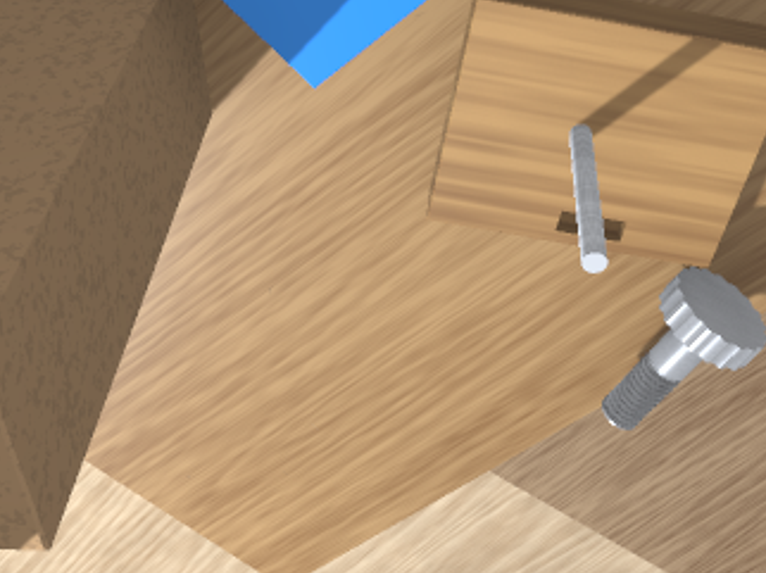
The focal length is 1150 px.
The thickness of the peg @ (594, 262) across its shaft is 0.7 cm.
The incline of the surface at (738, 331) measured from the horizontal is 89°.
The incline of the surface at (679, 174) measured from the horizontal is 0°.
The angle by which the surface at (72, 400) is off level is 90°.
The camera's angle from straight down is 40°.
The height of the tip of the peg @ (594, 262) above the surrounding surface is 6.5 cm.
